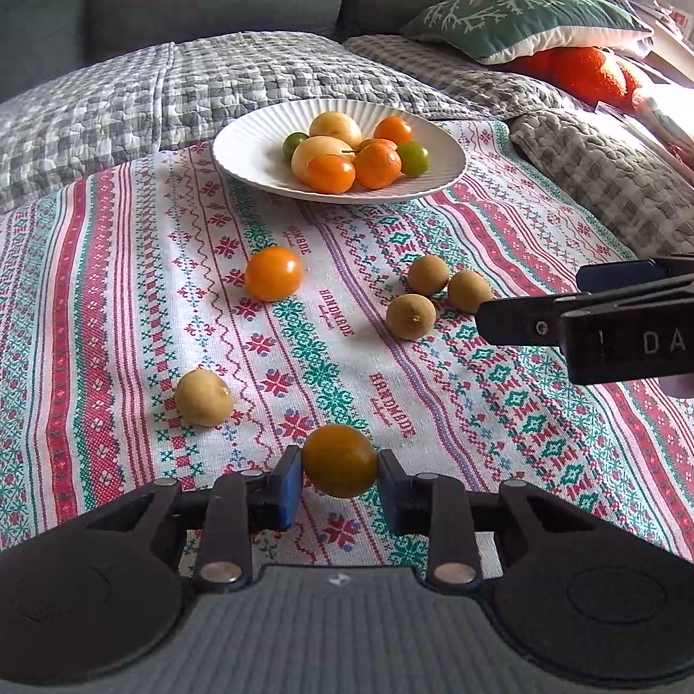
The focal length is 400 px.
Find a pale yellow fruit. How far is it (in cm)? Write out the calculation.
Position in the image: (204, 398)
Edge pixels: (190, 371), (216, 426)
Apparent size = sqrt((216 - 190)**2 + (426 - 371)**2) = 61 px
Real size ~ 2.7 cm
Distance = focal length * real size / apparent size = 400 * 2.7 / 61 = 17.7 cm
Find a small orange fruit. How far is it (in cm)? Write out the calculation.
Position in the image: (340, 460)
Edge pixels: (335, 424), (344, 498)
Apparent size = sqrt((344 - 335)**2 + (498 - 424)**2) = 75 px
Real size ~ 2.8 cm
Distance = focal length * real size / apparent size = 400 * 2.8 / 75 = 14.9 cm
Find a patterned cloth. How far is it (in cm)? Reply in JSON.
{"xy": [457, 405], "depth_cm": 19.8}
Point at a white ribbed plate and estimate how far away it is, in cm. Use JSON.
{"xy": [255, 155], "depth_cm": 29.6}
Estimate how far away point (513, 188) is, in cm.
33.3
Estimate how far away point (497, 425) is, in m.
0.19
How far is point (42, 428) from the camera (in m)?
0.17
